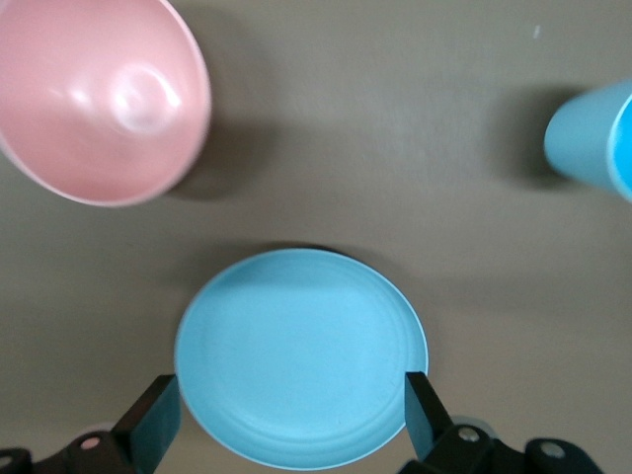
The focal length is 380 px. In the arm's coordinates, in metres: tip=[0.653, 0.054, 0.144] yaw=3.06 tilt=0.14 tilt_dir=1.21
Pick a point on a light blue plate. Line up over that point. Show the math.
Light blue plate: at (299, 343)
Going straight down, the gripper lands at: (309, 269)
Offset right in the picture ~ -0.010 m
Offset up in the picture ~ -0.066 m
Picture right, in the arm's axes = (cos(yaw), sin(yaw)) = (cos(3.06), sin(3.06)) = (-0.997, 0.082)
Picture up, in the arm's axes = (-sin(yaw), cos(yaw)) = (-0.082, -0.997)
Move = offset right * picture right + offset up * picture up = -0.010 * (-0.997, 0.082) + (-0.066) * (-0.082, -0.997) = (0.015, 0.065) m
New position = tip + move = (0.653, 0.054) + (0.015, 0.065) = (0.668, 0.119) m
Distance to move = sqrt(0.015**2 + 0.065**2) = 0.067 m
Lined up to begin with (within 0.02 m)? 0.067 >= 0.02, so no
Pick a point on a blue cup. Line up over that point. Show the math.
Blue cup: at (589, 132)
Going straight down, the gripper lands at: (309, 269)
Offset right in the picture ~ 0.166 m
Offset up in the picture ~ 0.101 m
Picture right, in the arm's axes = (cos(yaw), sin(yaw)) = (cos(3.06), sin(3.06)) = (-0.997, 0.082)
Picture up, in the arm's axes = (-sin(yaw), cos(yaw)) = (-0.082, -0.997)
Move = offset right * picture right + offset up * picture up = 0.166 * (-0.997, 0.082) + 0.101 * (-0.082, -0.997) = (-0.174, -0.087) m
New position = tip + move = (0.653, 0.054) + (-0.174, -0.087) = (0.479, -0.033) m
Distance to move = sqrt((-0.174)**2 + (-0.087)**2) = 0.195 m
Lined up to begin with (within 0.02 m)? 0.195 >= 0.02, so no
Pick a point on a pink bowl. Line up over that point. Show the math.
Pink bowl: at (106, 88)
Going straight down, the gripper lands at: (309, 269)
Offset right in the picture ~ -0.139 m
Offset up in the picture ~ 0.135 m
Picture right, in the arm's axes = (cos(yaw), sin(yaw)) = (cos(3.06), sin(3.06)) = (-0.997, 0.082)
Picture up, in the arm's axes = (-sin(yaw), cos(yaw)) = (-0.082, -0.997)
Move = offset right * picture right + offset up * picture up = -0.139 * (-0.997, 0.082) + 0.135 * (-0.082, -0.997) = (0.128, -0.146) m
New position = tip + move = (0.653, 0.054) + (0.128, -0.146) = (0.781, -0.092) m
Distance to move = sqrt(0.128**2 + (-0.146)**2) = 0.194 m
Lined up to begin with (within 0.02 m)? 0.194 >= 0.02, so no
